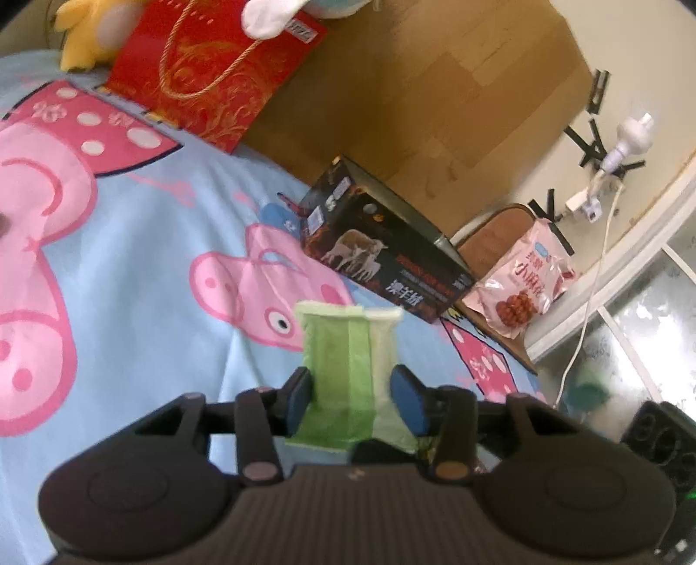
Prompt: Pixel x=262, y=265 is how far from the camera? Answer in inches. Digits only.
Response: 9.5

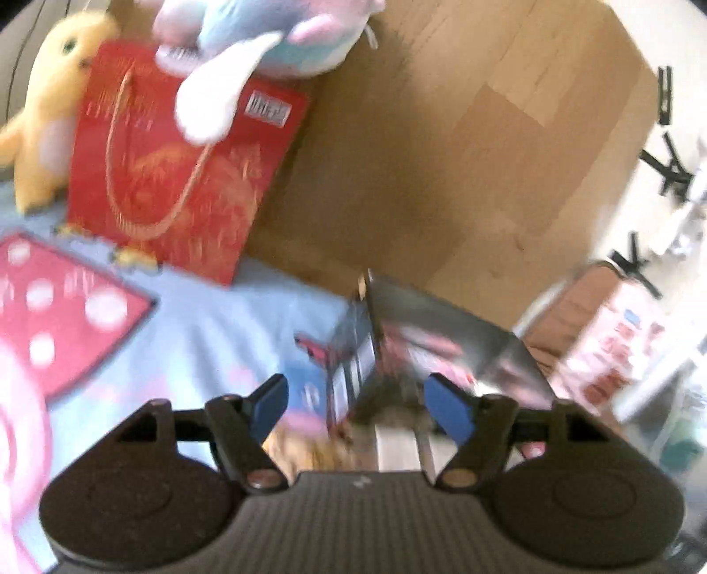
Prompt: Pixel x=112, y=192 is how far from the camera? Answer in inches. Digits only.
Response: 8.5

